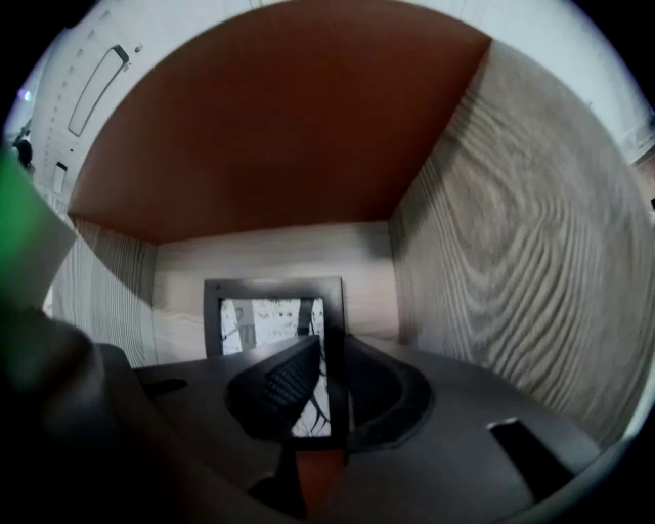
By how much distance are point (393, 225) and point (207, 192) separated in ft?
0.44

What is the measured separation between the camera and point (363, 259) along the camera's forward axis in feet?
0.42

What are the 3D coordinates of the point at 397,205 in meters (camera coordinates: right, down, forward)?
(0.050, -0.041, 0.106)

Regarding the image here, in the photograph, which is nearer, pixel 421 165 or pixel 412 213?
pixel 421 165

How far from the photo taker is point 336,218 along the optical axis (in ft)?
0.41

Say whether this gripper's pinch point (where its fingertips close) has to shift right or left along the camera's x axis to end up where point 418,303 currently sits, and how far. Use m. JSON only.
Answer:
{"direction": "right", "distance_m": 0.061}

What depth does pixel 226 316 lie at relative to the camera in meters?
0.10

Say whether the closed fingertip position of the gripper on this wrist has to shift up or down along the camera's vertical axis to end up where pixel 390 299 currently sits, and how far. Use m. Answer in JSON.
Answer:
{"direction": "up", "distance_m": 0.022}

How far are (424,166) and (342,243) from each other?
0.271ft

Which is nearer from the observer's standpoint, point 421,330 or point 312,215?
point 421,330

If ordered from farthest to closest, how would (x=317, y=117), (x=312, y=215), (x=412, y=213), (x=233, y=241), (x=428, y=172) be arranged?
1. (x=233, y=241)
2. (x=312, y=215)
3. (x=412, y=213)
4. (x=428, y=172)
5. (x=317, y=117)

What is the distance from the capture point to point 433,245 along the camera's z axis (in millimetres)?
68

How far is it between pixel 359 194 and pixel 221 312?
0.440ft

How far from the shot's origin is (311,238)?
0.13 m

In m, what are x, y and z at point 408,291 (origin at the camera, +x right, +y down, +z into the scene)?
(0.055, 0.021, 0.099)

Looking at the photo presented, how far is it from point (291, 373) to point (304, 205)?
0.10 meters

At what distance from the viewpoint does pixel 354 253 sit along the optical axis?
0.13 metres

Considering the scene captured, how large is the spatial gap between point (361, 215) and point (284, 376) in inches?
4.74

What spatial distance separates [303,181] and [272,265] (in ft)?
0.26

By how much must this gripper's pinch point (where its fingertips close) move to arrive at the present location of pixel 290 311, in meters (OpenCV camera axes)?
(-0.022, -0.016, 0.002)

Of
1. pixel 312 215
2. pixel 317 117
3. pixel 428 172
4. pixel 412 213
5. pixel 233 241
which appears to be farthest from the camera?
pixel 233 241

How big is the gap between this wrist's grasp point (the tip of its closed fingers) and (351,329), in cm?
2.7

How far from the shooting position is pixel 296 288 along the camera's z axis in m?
0.11

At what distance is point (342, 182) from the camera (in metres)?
0.08

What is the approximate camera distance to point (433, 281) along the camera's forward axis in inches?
2.72

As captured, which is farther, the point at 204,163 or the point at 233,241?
the point at 233,241

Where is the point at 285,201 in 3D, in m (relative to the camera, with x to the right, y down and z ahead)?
(-0.029, -0.039, 0.095)
